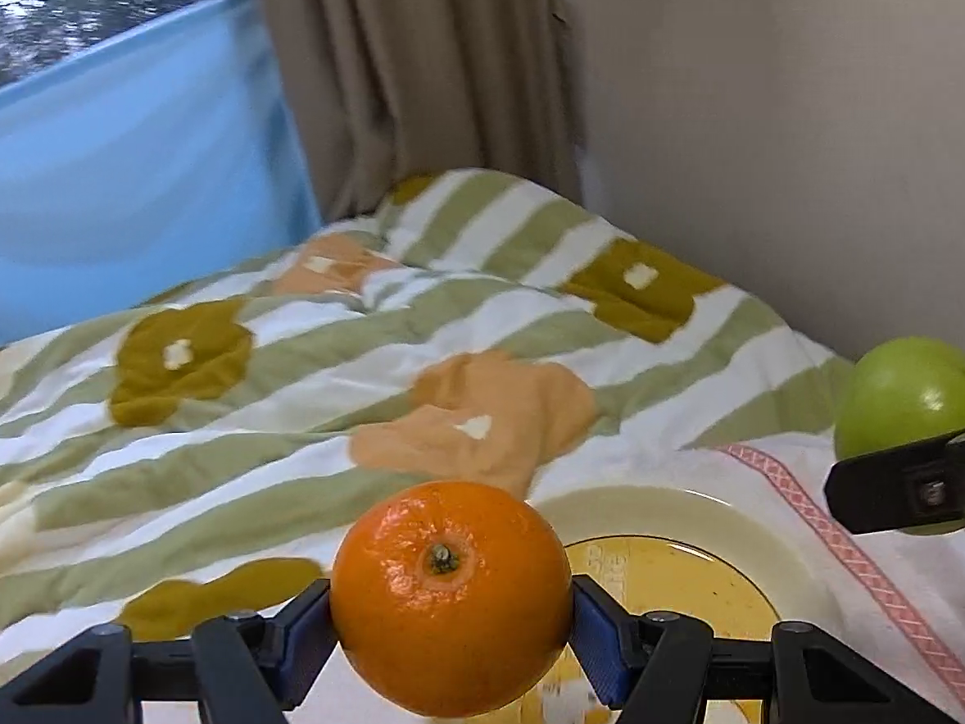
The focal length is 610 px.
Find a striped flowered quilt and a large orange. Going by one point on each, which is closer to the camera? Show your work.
Striped flowered quilt: at (169, 462), depth ≈ 70.7 cm
Large orange: at (452, 607), depth ≈ 12.4 cm
Comparison: 12.4 < 70.7
Closer to the camera: large orange
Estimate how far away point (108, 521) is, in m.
0.67
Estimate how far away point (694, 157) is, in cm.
100.2
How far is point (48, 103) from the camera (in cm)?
94.1
